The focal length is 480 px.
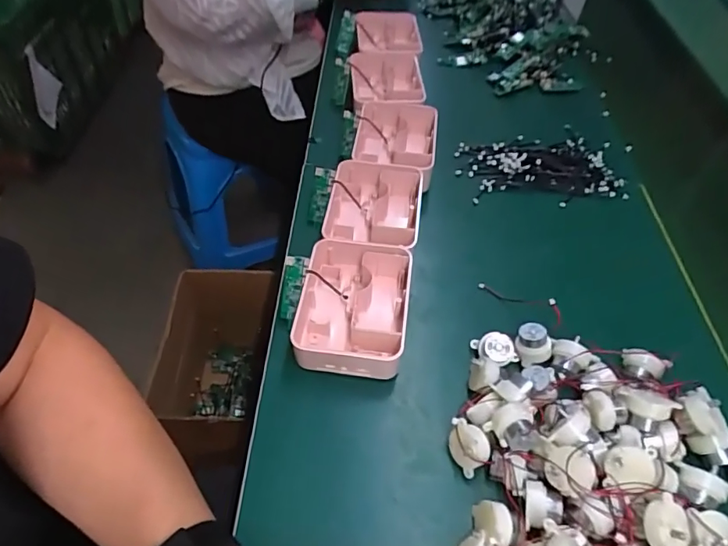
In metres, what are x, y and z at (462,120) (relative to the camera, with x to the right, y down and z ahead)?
(0.152, -0.237, 0.748)

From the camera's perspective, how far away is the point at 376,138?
636mm

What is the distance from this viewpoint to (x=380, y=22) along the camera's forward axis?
0.73m

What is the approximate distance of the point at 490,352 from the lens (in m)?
0.43

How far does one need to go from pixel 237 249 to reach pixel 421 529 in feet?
3.36

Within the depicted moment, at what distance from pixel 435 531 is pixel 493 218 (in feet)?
1.14

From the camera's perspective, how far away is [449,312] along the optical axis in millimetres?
493

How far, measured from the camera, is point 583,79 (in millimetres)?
725

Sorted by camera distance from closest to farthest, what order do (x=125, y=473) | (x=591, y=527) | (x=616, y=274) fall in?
(x=125, y=473) < (x=591, y=527) < (x=616, y=274)

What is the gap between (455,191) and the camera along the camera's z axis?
59.5 centimetres

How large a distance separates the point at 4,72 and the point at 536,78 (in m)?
1.36

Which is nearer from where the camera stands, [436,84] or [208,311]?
[436,84]

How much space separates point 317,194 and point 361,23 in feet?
1.27

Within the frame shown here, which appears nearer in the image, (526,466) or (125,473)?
(125,473)

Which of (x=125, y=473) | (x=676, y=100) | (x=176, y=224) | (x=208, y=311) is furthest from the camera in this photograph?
(x=176, y=224)

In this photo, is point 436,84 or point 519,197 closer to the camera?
point 519,197

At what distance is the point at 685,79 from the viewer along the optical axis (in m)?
0.93

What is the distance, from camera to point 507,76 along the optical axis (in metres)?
0.73

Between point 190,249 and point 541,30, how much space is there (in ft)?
3.18

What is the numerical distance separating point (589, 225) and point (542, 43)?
0.36m

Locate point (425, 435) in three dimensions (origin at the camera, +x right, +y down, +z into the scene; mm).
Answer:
(52, 137, 406)

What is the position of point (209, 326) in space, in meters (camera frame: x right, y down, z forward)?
(-0.373, 0.129, 1.164)

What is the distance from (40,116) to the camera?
4.556 feet
